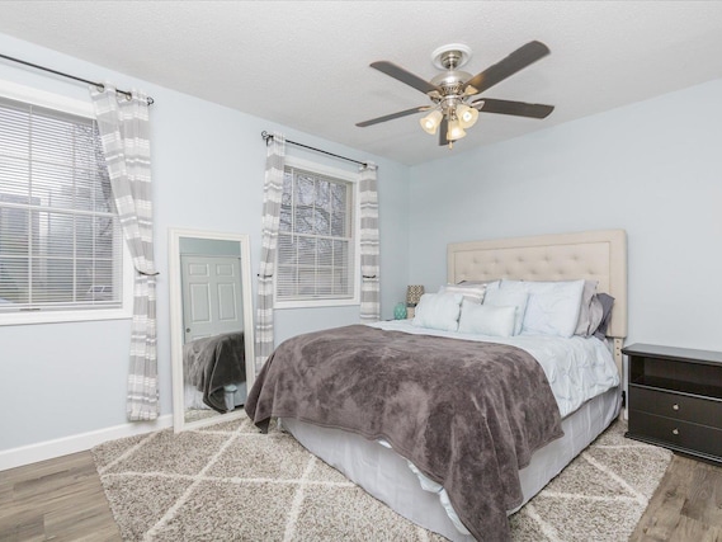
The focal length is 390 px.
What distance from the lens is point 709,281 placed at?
282 cm

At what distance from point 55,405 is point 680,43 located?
15.1ft

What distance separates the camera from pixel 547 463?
213 cm

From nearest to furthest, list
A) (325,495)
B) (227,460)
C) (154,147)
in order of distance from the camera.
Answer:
(325,495), (227,460), (154,147)

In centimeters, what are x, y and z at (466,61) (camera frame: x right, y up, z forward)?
(67, 133, 247)

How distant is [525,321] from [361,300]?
6.28ft

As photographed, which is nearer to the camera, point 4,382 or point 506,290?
point 4,382

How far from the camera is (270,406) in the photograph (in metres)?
2.65

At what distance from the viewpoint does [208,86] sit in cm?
304

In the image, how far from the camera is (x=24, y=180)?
2552mm

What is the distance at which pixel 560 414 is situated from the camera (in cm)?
212

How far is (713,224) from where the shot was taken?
2.82 m

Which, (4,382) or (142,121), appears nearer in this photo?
(4,382)

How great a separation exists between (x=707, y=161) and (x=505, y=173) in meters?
1.60

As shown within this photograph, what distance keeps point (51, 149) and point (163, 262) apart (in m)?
1.02

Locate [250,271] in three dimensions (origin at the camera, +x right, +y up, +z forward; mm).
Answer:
(-998, 0, 3513)

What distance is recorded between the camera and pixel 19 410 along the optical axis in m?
2.45

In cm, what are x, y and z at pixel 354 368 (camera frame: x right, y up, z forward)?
(-4, -54, 216)

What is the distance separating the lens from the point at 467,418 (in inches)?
64.5

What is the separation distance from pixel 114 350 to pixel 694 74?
15.0 ft

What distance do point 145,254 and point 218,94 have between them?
1.42 m

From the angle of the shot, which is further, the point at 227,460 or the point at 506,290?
the point at 506,290

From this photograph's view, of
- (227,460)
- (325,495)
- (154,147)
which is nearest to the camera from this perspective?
(325,495)
